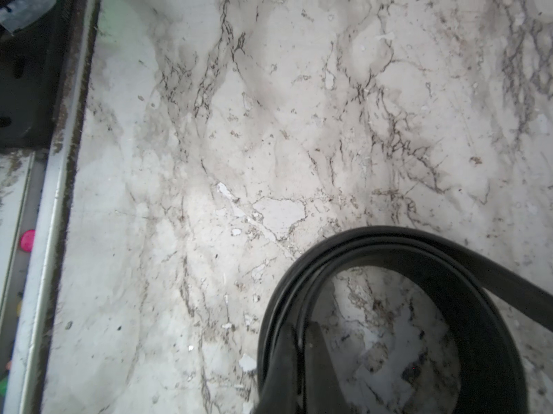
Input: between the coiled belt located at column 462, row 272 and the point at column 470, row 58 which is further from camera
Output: The point at column 470, row 58
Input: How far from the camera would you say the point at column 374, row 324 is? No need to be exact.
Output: 12 cm
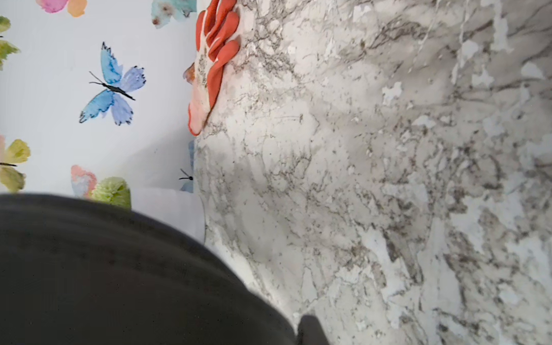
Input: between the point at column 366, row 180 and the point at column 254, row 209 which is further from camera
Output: The point at column 254, row 209
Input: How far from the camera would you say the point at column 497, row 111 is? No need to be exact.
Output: 15 cm
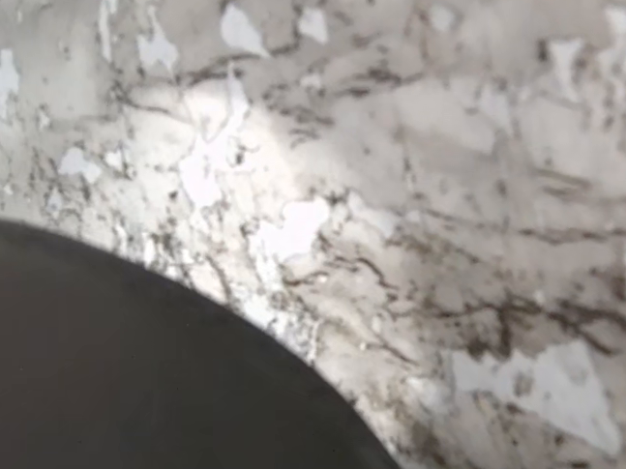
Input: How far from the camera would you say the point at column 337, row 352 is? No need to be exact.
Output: 10 cm
